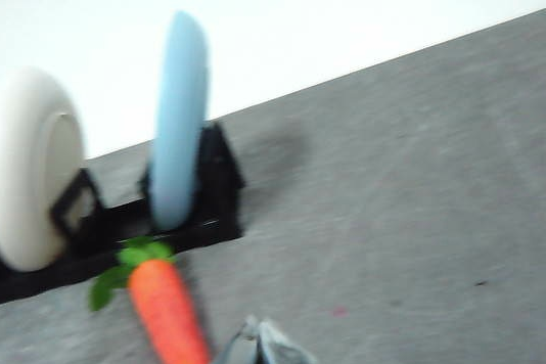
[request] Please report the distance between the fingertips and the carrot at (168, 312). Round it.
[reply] 0.20 meters
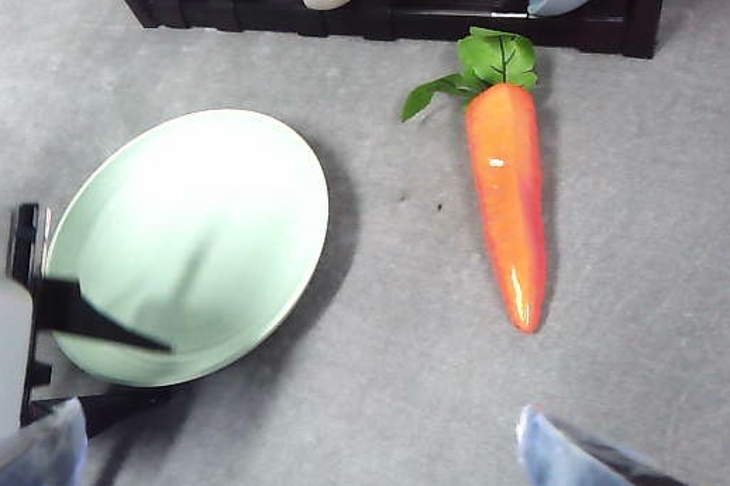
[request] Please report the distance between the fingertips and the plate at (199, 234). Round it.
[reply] 0.31 meters
